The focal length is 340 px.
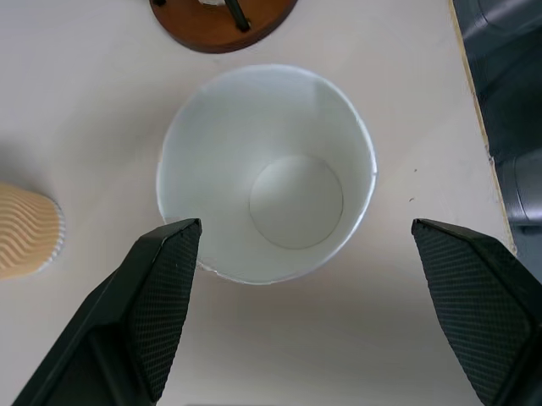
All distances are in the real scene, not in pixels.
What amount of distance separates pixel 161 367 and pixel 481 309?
7.0 cm

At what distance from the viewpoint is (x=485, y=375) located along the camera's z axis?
0.070m

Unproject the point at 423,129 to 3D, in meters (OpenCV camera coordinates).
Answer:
(0.087, -0.043, 0.189)

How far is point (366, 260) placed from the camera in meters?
0.187

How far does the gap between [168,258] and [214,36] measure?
180mm

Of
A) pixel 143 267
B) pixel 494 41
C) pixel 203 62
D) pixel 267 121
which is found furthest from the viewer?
pixel 494 41

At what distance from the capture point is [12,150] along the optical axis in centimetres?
25.3

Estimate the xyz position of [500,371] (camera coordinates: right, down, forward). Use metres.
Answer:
(0.045, 0.033, 0.065)

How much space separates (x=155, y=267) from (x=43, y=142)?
239mm

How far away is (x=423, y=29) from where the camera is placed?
193 millimetres

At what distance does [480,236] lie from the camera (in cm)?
7.9

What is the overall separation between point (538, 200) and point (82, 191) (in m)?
0.420

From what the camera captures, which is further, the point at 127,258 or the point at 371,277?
the point at 371,277

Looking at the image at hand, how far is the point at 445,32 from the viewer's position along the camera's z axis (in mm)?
190

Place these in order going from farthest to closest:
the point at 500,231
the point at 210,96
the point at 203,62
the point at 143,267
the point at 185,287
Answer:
the point at 203,62 > the point at 500,231 > the point at 210,96 > the point at 185,287 > the point at 143,267

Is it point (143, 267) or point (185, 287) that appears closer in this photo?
point (143, 267)

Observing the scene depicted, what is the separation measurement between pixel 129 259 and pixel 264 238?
12.9cm

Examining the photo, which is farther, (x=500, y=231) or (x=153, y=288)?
(x=500, y=231)

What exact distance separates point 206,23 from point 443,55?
146mm

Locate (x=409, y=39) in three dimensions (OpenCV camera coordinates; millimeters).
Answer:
(81, -98, 194)

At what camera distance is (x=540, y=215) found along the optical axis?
341 mm

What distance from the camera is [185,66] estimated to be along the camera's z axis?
0.225 metres

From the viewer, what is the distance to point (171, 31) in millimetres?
219
